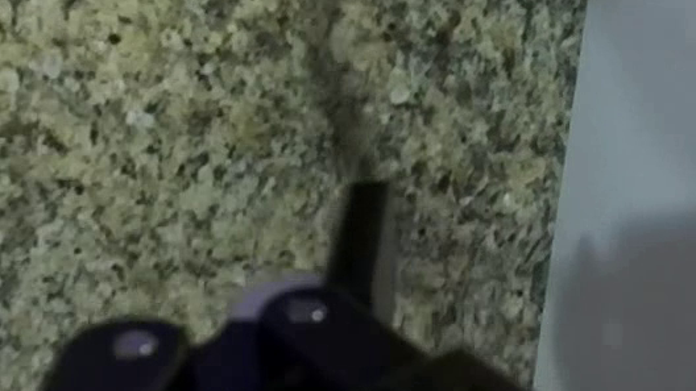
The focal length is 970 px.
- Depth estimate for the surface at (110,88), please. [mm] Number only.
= 467
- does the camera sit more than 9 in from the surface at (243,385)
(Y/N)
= N.
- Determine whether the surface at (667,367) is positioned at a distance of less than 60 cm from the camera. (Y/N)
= Y.
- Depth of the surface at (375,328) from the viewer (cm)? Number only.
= 11.5
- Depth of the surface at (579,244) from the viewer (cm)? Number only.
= 46.1
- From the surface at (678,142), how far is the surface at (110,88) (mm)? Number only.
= 263
